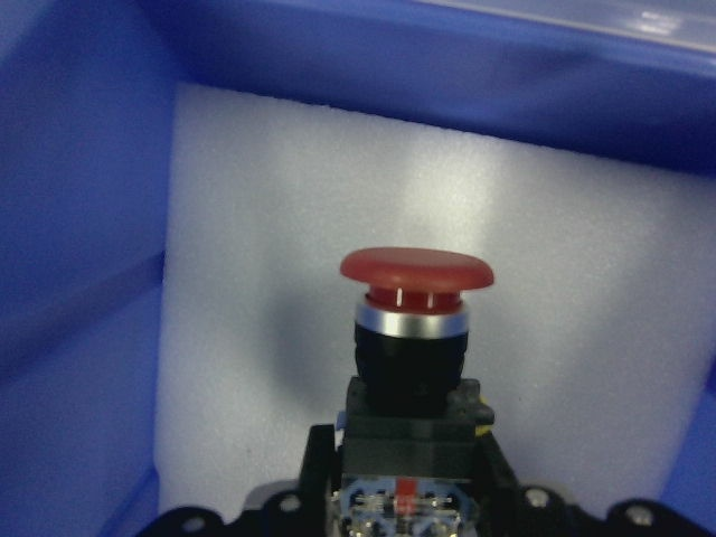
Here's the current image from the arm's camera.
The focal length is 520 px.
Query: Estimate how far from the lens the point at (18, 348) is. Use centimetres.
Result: 10.9cm.
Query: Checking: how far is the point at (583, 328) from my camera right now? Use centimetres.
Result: 16.3cm.
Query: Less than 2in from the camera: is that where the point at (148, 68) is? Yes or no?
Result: No.
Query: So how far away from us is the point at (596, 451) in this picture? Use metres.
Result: 0.172m.
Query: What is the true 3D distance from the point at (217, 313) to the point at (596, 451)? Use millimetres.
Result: 134mm.
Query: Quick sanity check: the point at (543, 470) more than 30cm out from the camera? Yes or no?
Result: No.
